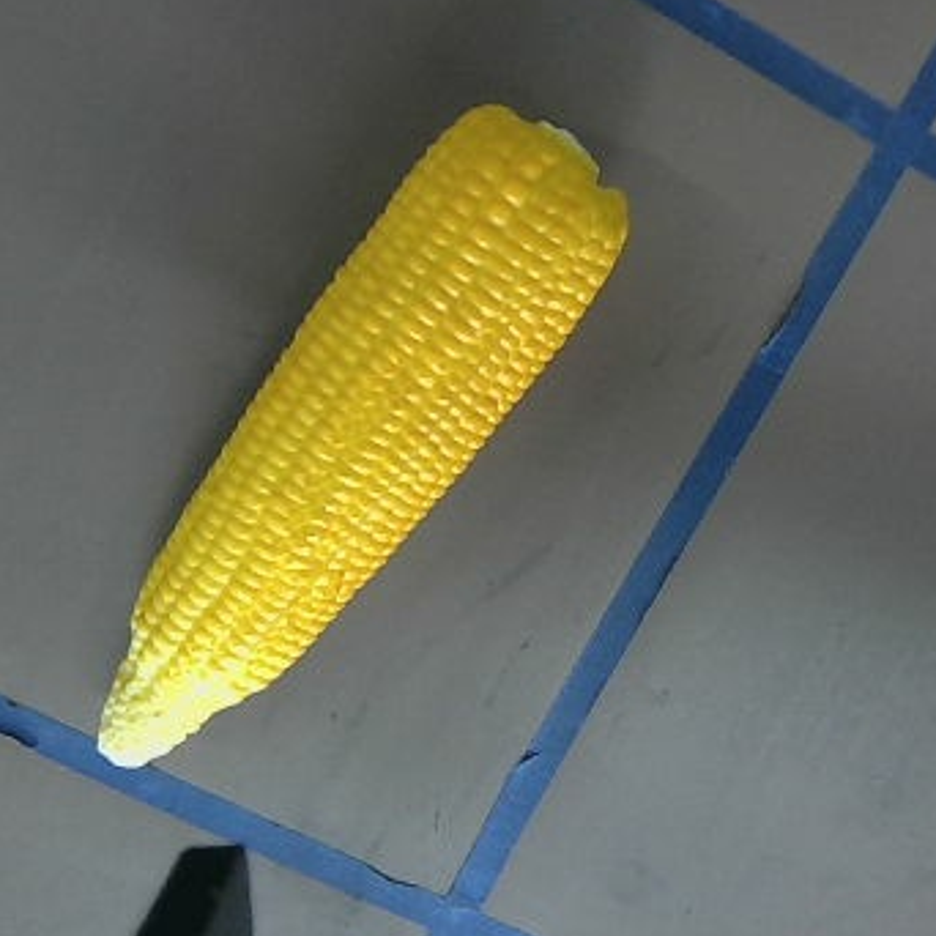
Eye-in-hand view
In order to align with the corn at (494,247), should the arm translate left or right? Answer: left
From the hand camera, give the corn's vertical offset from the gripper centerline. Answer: up: 81 millimetres
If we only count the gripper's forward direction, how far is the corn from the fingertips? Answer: 118 millimetres
